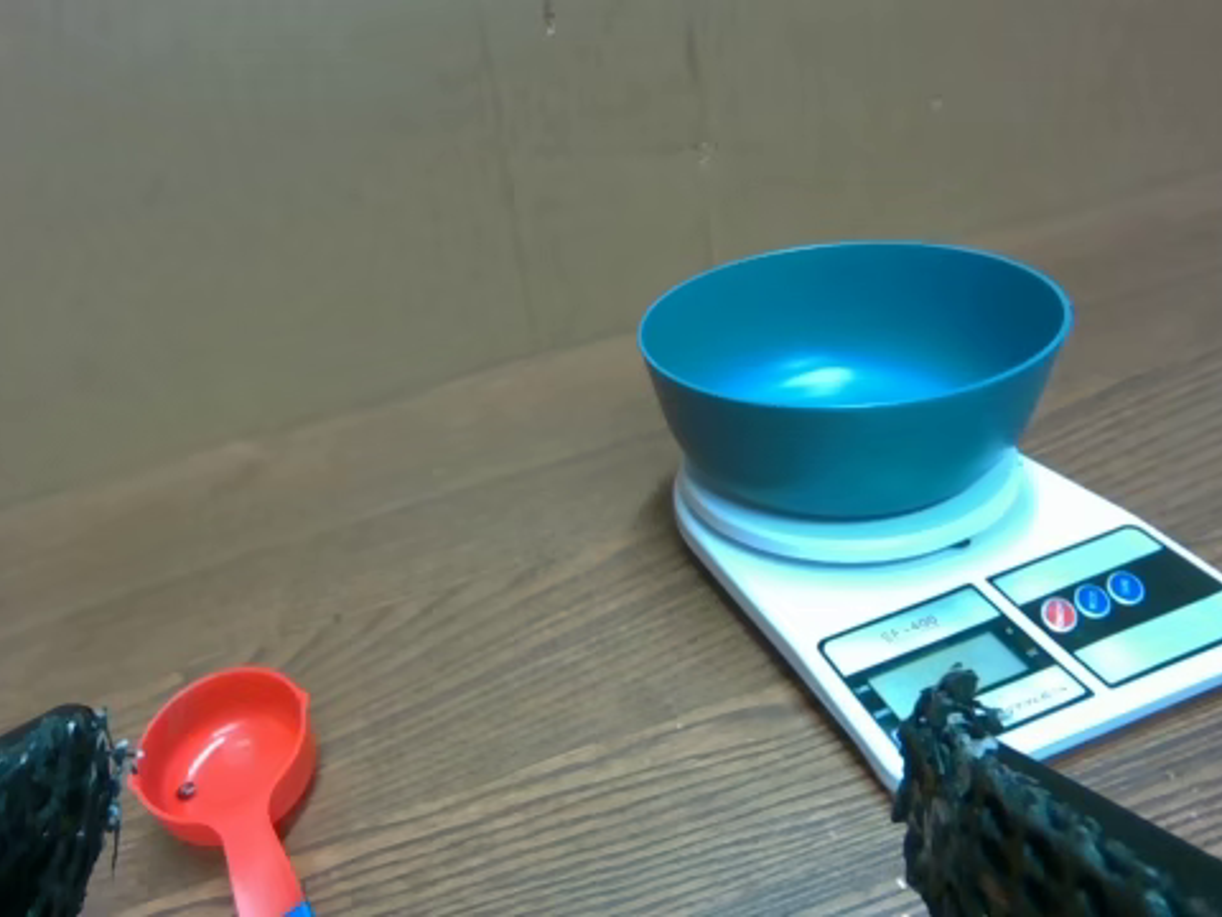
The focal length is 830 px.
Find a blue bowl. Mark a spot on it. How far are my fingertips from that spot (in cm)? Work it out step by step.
Where the fingertips would meet: at (509, 753), depth ~ 9.5 cm
Blue bowl: at (851, 357), depth ~ 41.5 cm
Forward = object depth - fingertip depth = 41.5 - 9.5 = 32.0 cm
Right of the fingertips ~ 16.9 cm
Down from the fingertips ~ -8.5 cm
Distance = sqrt(forward**2 + right**2 + down**2) = sqrt(32.0**2 + 16.9**2 + (-8.5)**2) = 37.2 cm
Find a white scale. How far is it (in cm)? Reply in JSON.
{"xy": [1019, 584], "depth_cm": 30.4}
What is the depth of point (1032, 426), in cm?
42.5
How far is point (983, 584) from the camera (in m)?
0.31
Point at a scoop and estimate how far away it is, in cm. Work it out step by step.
Location: (227, 742)
Opposite edges: (133, 792), (306, 792)
Size in the image = 306 - 133 = 173 px
Actual size ~ 6.1 cm
Distance = focal length * actual size / size in the image = 830 * 6.1 / 173 = 29.3 cm
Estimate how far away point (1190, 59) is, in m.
0.66
